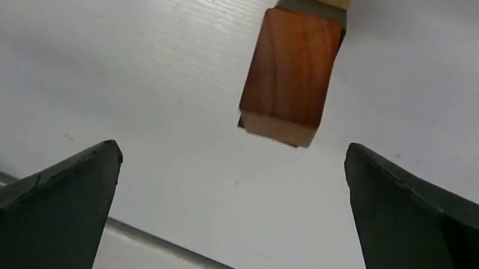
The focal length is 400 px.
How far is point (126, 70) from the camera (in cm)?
32.4
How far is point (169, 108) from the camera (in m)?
0.332
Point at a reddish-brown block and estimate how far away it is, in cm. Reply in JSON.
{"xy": [295, 50], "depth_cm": 15.0}
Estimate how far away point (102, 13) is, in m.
0.306
